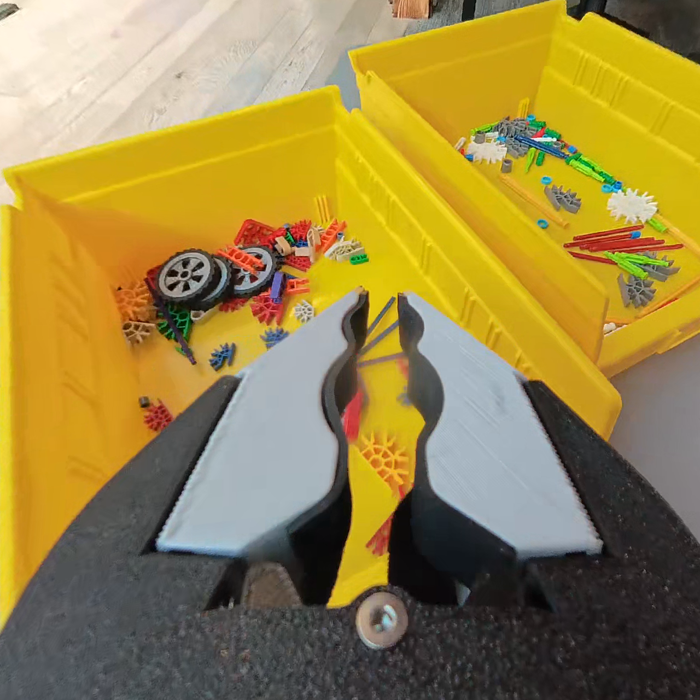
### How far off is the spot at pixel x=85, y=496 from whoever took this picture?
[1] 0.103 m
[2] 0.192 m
[2]

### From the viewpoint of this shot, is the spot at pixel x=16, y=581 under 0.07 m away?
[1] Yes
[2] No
[2]

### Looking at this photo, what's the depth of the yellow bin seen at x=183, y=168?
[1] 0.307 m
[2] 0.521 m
[1]

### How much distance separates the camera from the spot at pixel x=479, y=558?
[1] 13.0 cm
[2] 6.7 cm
[2]

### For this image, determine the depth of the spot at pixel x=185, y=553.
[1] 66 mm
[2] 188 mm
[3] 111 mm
[1]

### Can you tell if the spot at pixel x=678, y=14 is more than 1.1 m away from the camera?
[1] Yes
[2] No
[1]

